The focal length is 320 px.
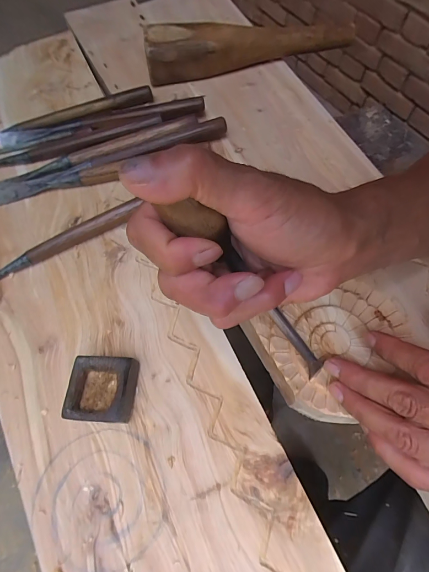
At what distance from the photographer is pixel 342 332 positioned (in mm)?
272

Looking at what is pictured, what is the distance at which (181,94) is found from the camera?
0.43 meters

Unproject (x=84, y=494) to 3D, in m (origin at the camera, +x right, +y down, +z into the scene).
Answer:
(-0.096, 0.153, 0.234)

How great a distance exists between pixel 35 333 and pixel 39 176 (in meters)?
0.18

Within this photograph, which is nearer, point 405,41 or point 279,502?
point 279,502

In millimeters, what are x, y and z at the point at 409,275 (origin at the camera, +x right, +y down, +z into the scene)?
(178, -9, 290)

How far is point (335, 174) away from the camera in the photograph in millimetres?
351

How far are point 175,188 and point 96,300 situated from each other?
0.21 meters

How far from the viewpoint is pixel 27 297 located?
1.013 feet

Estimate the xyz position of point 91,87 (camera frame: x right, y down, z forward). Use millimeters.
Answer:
(-168, -272, 436)

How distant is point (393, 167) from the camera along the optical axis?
17.68 inches

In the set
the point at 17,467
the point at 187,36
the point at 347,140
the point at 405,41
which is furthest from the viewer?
the point at 405,41

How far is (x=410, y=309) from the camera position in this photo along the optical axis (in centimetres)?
27.7

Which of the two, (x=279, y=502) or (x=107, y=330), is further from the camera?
(x=107, y=330)

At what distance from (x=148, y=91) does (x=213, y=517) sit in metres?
0.46

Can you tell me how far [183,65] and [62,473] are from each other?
1.518 feet

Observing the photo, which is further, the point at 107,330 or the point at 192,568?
the point at 107,330

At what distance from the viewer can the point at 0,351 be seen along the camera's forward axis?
28.6cm

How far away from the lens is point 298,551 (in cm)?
21.0

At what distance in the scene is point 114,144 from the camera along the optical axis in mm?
364

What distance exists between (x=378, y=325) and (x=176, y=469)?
201 mm

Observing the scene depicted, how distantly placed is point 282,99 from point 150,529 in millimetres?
469

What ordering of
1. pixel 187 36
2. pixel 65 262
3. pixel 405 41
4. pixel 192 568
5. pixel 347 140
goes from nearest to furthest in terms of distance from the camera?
1. pixel 192 568
2. pixel 65 262
3. pixel 347 140
4. pixel 187 36
5. pixel 405 41
